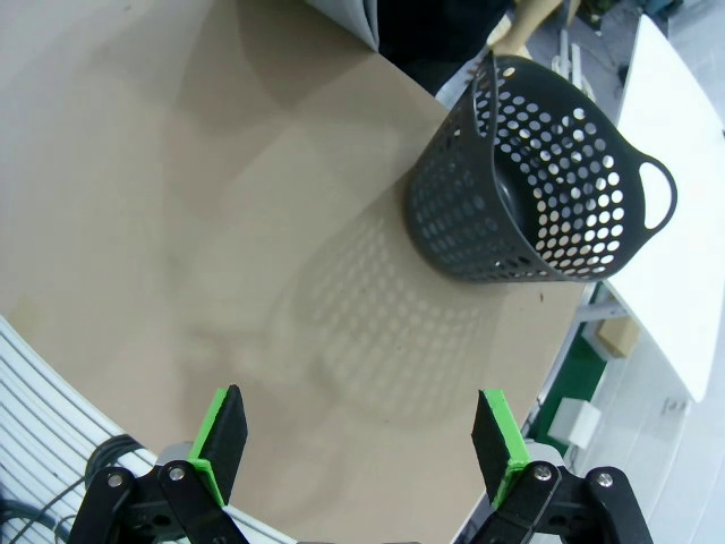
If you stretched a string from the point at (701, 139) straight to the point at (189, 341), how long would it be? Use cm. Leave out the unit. 157.7
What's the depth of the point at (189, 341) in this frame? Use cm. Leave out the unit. 40.6
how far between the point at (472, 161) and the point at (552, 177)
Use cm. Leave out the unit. 24.7
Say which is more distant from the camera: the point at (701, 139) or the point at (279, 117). point at (701, 139)
